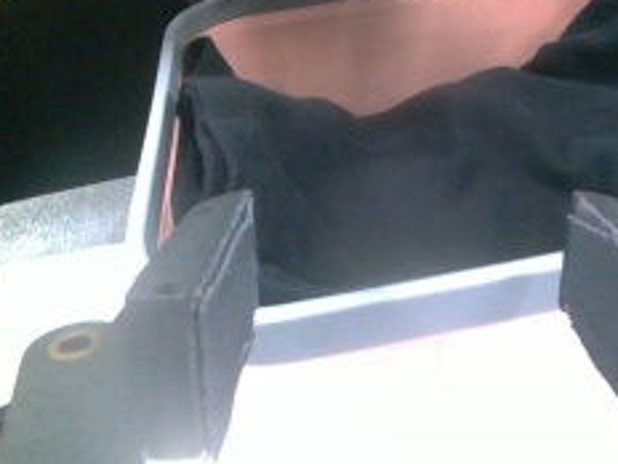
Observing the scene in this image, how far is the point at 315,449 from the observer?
0.574ft

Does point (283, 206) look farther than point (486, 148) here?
No

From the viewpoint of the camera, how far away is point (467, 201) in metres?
0.225

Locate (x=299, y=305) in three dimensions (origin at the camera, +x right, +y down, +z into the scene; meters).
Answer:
(-0.002, 0.015, 0.124)

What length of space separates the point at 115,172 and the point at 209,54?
1.105m

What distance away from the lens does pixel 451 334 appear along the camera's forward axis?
0.139 meters

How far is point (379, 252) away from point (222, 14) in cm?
13.6

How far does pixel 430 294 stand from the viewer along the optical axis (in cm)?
12.3

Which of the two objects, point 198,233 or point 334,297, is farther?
point 334,297

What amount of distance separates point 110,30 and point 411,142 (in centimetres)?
100.7

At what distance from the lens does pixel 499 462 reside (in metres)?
0.181

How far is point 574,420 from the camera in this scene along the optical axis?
18.1 cm

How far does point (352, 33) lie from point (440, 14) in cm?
4.5

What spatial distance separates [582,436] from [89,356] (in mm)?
168

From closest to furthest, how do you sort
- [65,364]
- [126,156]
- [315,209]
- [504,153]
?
[65,364]
[315,209]
[504,153]
[126,156]

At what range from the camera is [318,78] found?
11.44 inches

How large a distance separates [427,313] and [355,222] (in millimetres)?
95

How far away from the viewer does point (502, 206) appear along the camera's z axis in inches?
8.76

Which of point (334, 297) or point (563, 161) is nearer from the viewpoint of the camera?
point (334, 297)

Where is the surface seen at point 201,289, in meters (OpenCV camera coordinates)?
(-0.013, 0.007, 0.073)

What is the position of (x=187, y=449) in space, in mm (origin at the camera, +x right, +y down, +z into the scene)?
(-15, 27, 76)

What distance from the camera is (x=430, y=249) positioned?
0.693 ft

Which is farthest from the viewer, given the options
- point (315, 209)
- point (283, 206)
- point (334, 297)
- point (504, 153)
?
point (504, 153)
